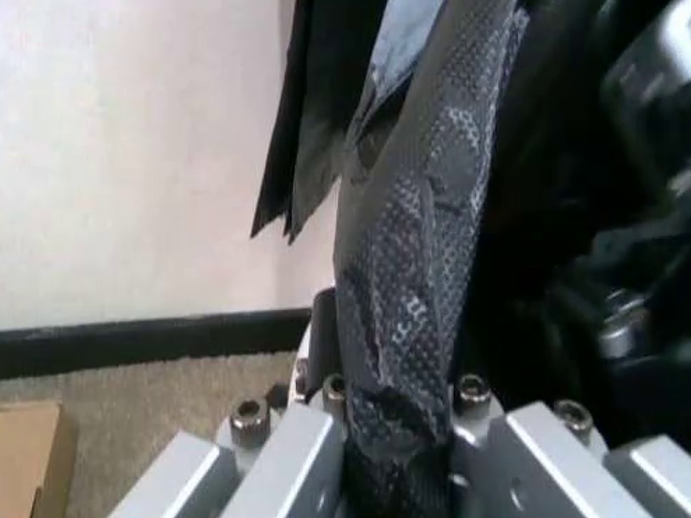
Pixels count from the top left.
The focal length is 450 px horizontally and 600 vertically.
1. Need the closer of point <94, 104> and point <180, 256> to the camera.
That's point <94, 104>.
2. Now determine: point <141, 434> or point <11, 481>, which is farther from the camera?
Point <141, 434> is the farther one.
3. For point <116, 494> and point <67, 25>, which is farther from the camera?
Point <116, 494> is further.
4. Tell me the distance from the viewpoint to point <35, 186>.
Roughly 40.6 centimeters.
